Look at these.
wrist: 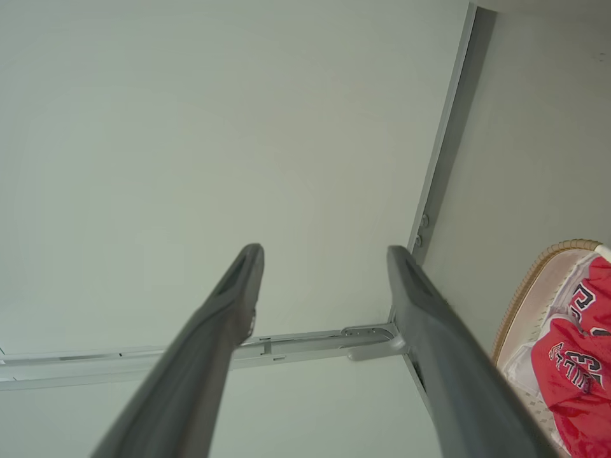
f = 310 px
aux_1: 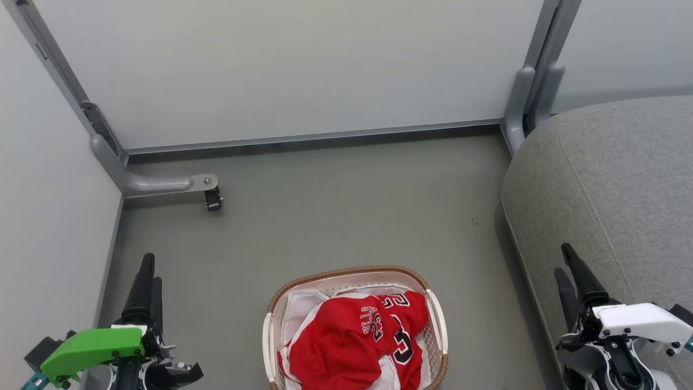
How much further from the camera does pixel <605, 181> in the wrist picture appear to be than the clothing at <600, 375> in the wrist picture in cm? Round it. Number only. 14
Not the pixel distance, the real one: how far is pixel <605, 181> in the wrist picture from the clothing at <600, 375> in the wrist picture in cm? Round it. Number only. 29
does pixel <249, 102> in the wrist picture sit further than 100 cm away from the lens Nope.
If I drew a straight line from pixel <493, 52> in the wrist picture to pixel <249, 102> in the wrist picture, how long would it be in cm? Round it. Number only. 51
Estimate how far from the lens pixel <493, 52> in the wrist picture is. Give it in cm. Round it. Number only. 62
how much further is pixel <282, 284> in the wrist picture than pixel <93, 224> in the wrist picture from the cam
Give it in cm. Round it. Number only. 18
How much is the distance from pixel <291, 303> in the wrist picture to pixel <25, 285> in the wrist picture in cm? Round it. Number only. 68
